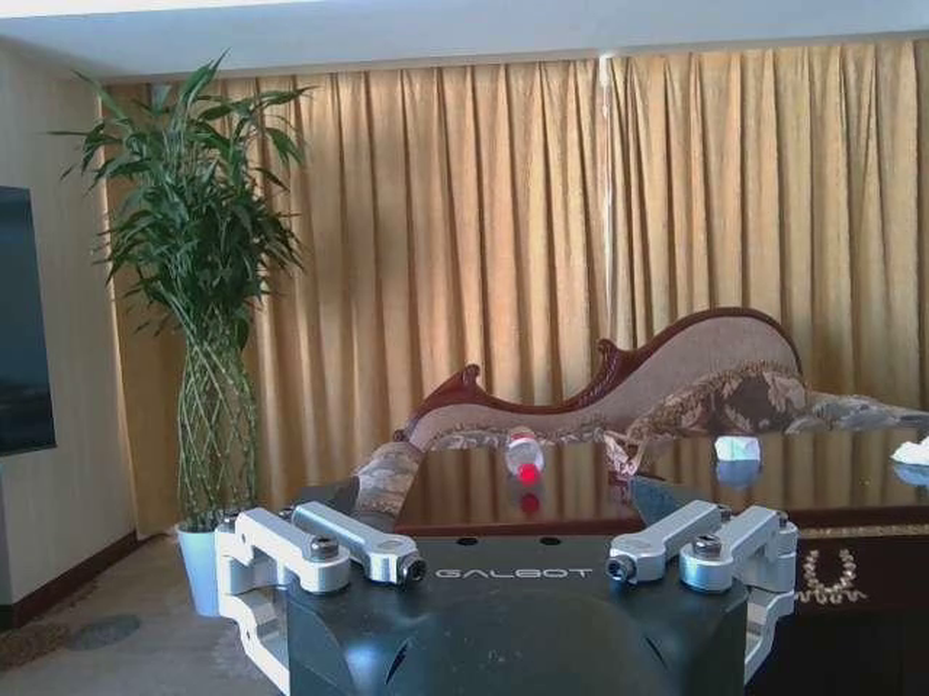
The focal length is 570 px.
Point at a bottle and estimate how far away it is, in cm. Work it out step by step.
Pixel: (524, 450)
Edges: (505, 455), (542, 455)
Span in pixels = 542 − 505 = 37 px
True span ≈ 6.6 cm
Distance from the camera = focal length × true span / span in pixels = 570 × 6.6 / 37 = 101.7 cm
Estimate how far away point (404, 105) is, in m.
2.857
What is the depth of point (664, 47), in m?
2.766
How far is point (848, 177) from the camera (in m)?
2.886
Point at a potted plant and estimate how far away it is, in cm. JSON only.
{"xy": [198, 238], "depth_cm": 209.0}
